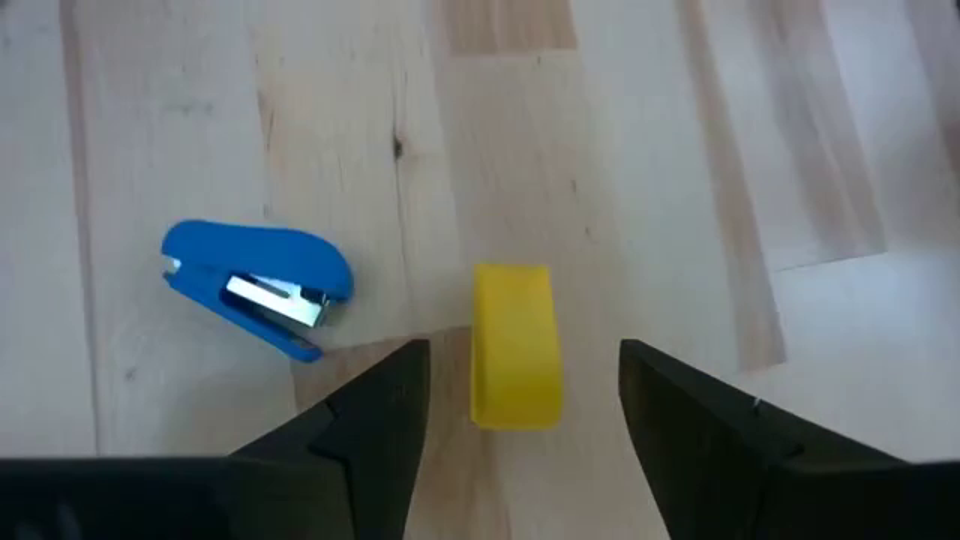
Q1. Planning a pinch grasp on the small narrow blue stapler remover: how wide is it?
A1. 22 millimetres

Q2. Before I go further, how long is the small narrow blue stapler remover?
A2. 35 millimetres

